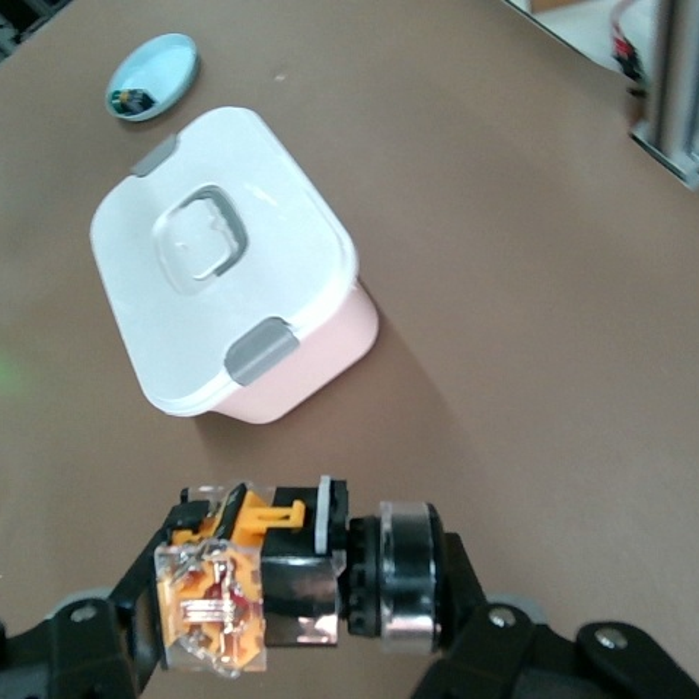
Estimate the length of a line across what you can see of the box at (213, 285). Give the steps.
True size ≈ 23.9 cm
Opposite edges: (127, 347), (326, 205)
Apparent size = √((326 - 127)² + (347 - 205)²) = 244 px
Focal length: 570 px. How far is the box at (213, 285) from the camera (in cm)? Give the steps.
Depth = focal length × true size / apparent size = 570 × 23.9 / 244 = 55.8 cm
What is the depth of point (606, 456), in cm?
48.9
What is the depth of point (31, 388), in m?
0.823
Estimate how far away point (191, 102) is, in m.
0.940
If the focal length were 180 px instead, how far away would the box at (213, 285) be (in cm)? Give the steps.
Depth = focal length × true size / apparent size = 180 × 23.9 / 244 = 17.6 cm
